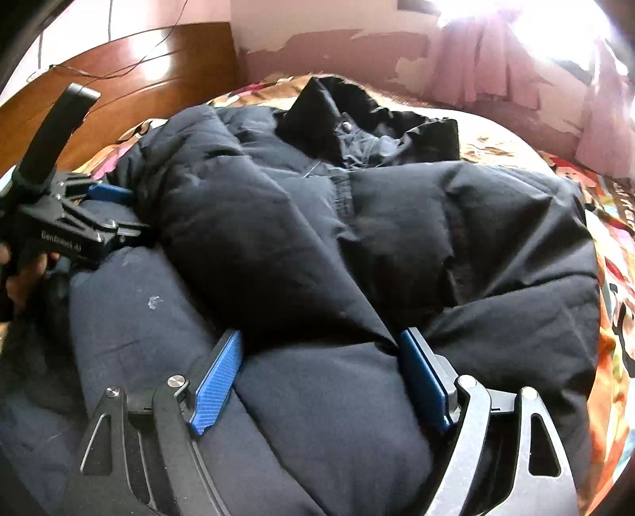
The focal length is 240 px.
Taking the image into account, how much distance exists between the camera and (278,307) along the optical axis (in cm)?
10.0

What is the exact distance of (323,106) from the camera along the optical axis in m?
0.24

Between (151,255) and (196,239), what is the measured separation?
0.04 m

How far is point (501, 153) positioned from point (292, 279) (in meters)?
0.34

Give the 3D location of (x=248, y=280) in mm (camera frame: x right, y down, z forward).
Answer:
(-31, 6, 103)

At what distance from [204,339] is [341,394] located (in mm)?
63

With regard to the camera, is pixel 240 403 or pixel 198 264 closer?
pixel 240 403

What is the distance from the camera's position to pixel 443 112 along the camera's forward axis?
33.3 cm

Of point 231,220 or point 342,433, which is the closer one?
point 342,433

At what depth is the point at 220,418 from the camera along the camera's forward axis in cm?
6.7

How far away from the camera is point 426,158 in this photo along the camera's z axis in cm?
22.8

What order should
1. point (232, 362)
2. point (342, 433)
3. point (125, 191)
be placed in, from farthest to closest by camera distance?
point (125, 191) → point (232, 362) → point (342, 433)

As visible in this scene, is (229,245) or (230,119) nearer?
(229,245)

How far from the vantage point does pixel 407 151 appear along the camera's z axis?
23.1 centimetres

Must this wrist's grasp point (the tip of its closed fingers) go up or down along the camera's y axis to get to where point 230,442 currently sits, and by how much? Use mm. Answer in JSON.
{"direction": "down", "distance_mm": 18}

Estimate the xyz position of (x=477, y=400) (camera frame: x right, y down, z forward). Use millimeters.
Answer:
(46, 38, 52)

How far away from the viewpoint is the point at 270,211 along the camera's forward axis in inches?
4.23

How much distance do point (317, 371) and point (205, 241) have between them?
3.10 inches

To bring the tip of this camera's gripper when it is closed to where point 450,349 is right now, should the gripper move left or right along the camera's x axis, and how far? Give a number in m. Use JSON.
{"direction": "right", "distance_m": 0.056}

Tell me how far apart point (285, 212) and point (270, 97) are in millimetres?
708

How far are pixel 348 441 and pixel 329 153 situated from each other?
0.26 meters

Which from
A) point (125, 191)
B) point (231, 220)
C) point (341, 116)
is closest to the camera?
point (231, 220)

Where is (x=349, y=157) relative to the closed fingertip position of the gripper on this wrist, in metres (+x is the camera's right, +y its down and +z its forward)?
(0.031, -0.153, 0.110)

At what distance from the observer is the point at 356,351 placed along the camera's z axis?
9.0 centimetres

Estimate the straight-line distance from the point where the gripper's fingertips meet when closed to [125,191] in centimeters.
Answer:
22.5

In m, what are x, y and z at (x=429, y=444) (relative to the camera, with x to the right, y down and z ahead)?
(0.035, 0.057, 0.057)

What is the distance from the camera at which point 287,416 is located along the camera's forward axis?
2.80 inches
